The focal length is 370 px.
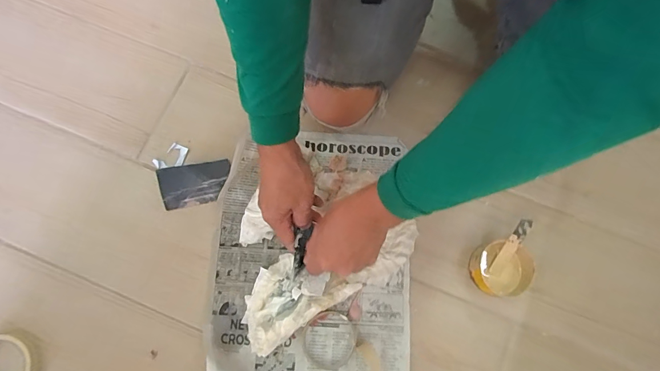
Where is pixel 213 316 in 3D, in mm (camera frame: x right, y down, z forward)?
(-178, 202, 560)

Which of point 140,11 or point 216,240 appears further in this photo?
point 140,11

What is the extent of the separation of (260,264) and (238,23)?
1.173 ft

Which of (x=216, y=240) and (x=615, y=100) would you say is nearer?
(x=615, y=100)

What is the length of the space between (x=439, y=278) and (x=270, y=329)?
10.96 inches

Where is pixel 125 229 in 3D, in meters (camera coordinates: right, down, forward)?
(-0.328, 0.071, 0.589)

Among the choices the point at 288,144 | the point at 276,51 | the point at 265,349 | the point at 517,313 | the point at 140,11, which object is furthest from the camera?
the point at 140,11

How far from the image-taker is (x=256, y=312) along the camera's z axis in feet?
1.822

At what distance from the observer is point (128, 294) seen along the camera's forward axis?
0.568 metres

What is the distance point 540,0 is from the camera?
0.491m

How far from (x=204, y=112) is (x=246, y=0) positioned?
325 millimetres

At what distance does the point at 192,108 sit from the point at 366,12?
34.1cm

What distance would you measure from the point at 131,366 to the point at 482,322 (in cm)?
54.2

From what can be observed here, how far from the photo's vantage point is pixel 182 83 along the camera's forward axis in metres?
0.653

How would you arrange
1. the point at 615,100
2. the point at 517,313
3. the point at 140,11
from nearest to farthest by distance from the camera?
the point at 615,100, the point at 517,313, the point at 140,11

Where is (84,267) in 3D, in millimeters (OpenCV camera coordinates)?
(-386, 130, 573)

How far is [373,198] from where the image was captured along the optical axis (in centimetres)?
40.9

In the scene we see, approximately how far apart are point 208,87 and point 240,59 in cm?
29.1

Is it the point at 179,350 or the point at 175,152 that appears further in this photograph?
the point at 175,152

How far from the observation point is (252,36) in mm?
369

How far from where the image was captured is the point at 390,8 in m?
0.473

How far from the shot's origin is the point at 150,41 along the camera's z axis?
0.674 m

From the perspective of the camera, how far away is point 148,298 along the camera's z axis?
1.862ft
